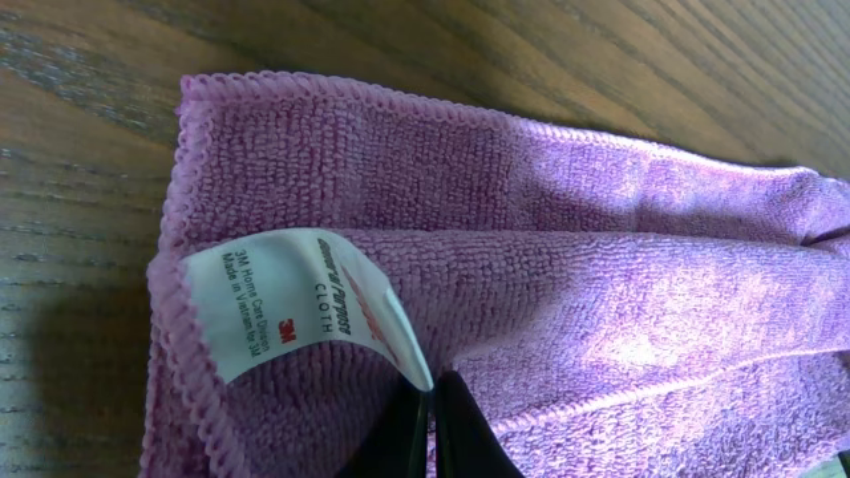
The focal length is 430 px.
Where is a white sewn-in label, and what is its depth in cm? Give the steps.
Location: (290, 291)
Endpoints: (192, 301), (403, 311)
Apparent size = sqrt((403 - 192)^2 + (311 - 301)^2) = 211 px
Physical size: about 3.6 cm
Depth = focal length * physical size / apparent size = 430 * 3.6 / 211 = 7.3 cm
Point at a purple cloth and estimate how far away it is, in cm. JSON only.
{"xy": [618, 270], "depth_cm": 11.1}
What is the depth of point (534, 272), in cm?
9.9
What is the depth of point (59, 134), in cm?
6.6
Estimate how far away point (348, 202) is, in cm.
8.6
